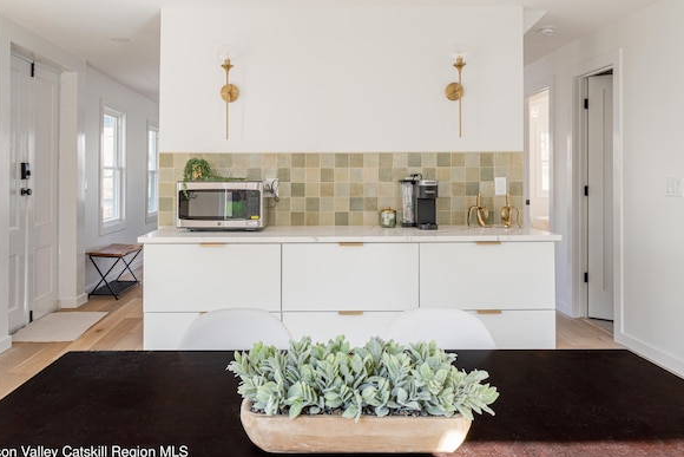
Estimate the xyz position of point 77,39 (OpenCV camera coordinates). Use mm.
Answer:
(-2143, -1528, 4106)

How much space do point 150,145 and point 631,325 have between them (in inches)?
245

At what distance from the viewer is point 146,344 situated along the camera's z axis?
8.96 ft

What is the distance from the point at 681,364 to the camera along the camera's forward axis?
124 inches

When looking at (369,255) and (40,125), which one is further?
(40,125)

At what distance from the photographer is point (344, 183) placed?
3.46m

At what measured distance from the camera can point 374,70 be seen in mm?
3405

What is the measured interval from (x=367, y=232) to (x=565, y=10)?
2084 mm

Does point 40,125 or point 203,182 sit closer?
point 203,182

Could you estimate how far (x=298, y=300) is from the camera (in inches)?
108

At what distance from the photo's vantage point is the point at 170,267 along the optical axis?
8.97 feet

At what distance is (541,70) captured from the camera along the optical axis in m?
4.78

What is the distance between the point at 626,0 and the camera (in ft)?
10.6

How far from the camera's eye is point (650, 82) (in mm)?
3354

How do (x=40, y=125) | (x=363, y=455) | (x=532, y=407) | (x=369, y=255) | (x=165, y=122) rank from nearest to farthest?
(x=363, y=455)
(x=532, y=407)
(x=369, y=255)
(x=165, y=122)
(x=40, y=125)

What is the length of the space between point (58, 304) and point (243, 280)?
2927 mm

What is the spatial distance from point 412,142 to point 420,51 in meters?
0.61

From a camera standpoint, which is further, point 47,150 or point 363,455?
point 47,150

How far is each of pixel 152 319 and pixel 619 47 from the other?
363 centimetres

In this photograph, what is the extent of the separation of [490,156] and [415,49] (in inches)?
34.6

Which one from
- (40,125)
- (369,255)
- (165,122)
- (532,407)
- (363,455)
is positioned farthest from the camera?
(40,125)

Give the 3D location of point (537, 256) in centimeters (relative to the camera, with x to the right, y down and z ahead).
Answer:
(106, 15, 276)

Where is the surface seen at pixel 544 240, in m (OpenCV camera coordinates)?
(1.10, 0.06, 2.75)
